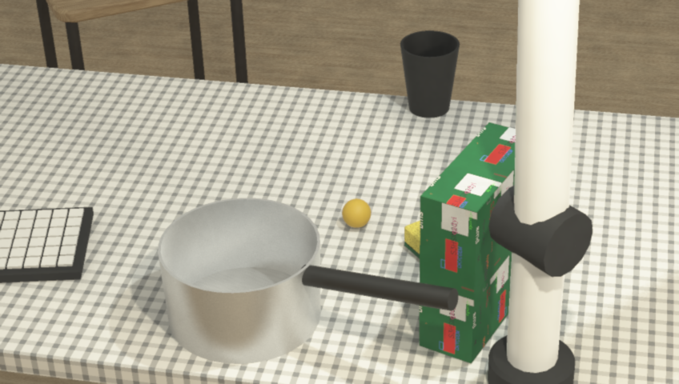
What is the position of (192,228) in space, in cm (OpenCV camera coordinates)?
(-16.0, 4.0, 149.1)

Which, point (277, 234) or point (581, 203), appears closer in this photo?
point (277, 234)

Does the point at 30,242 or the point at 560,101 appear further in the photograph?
the point at 30,242

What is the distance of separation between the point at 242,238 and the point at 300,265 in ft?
0.241

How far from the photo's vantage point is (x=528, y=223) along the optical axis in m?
1.244

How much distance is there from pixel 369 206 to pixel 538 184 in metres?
0.457

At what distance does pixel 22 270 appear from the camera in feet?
5.042

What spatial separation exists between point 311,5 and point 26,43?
2.708 ft

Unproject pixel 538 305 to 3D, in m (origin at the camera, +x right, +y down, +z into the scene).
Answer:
(0.188, 0.107, 1.292)

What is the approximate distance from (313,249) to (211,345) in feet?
0.507

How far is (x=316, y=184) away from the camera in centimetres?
169.3

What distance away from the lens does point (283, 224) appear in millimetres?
1501

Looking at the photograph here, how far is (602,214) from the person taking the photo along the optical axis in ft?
5.325

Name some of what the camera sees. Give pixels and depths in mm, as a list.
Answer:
- box (467, 246): 1326 mm
- cup (429, 71): 1770 mm

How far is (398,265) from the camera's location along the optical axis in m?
1.549

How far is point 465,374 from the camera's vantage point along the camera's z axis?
1.392 meters

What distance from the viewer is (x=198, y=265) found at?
4.987ft

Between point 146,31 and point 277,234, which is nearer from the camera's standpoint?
point 277,234
